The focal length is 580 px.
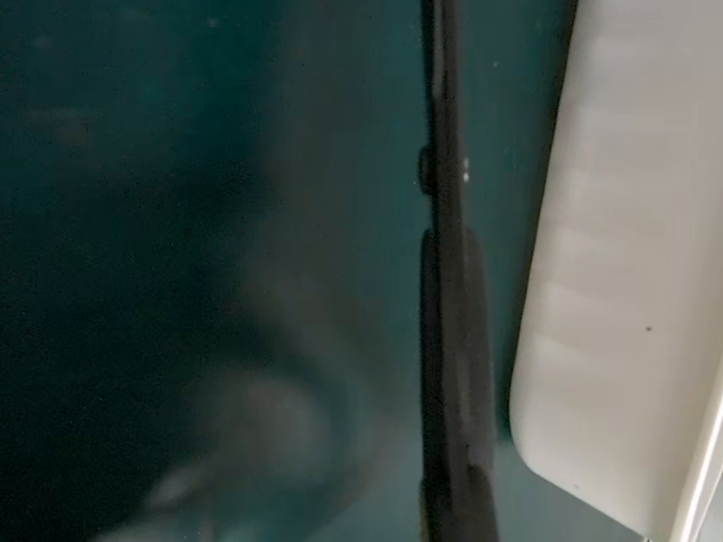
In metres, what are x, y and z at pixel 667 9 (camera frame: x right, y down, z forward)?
(0.071, -0.057, 0.129)

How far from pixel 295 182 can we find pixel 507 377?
0.346ft

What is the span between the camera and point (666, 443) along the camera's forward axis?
5.19 inches

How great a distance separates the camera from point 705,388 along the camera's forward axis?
12.4cm

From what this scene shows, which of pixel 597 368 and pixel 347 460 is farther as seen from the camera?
pixel 597 368

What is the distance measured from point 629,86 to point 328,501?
0.12 meters

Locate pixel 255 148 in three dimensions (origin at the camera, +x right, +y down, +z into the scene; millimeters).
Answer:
(-14, -16, 93)

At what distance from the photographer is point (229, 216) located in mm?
92

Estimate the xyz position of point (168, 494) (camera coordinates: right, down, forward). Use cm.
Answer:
(-2.8, 3.2, 9.5)

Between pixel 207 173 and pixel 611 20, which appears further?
pixel 611 20

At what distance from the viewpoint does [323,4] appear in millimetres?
97

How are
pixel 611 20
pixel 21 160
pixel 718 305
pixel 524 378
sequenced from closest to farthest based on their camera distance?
pixel 21 160
pixel 718 305
pixel 611 20
pixel 524 378

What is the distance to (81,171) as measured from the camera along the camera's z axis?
7.7 cm

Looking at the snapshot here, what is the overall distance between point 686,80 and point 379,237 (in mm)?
79

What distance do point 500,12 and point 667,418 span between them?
0.324 feet

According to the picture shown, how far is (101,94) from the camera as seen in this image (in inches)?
3.02

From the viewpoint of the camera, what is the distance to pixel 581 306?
15.2 cm

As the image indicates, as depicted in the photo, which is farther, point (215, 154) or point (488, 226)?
point (488, 226)

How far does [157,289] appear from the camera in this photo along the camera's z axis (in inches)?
3.41

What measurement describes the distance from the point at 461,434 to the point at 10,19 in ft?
0.22

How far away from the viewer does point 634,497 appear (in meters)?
0.14

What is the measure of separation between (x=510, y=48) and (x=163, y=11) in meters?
0.09

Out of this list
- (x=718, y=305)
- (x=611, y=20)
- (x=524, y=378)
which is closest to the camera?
(x=718, y=305)
